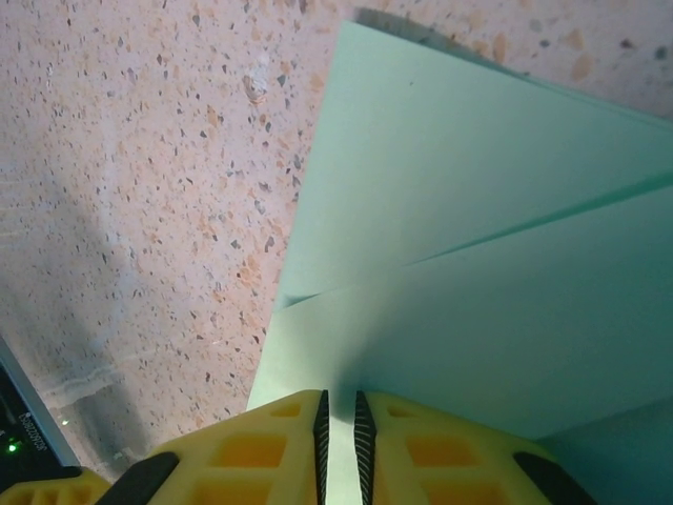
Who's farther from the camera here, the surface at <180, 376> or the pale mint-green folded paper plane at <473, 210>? The surface at <180, 376>.
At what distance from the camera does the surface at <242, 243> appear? 0.108 m.
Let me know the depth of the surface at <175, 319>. 0.143 m.
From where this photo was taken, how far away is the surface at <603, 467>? 0.063 m.
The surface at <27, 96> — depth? 0.181 m.
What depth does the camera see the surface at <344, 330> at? 0.090 m.
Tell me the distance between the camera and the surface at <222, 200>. 0.109 m.
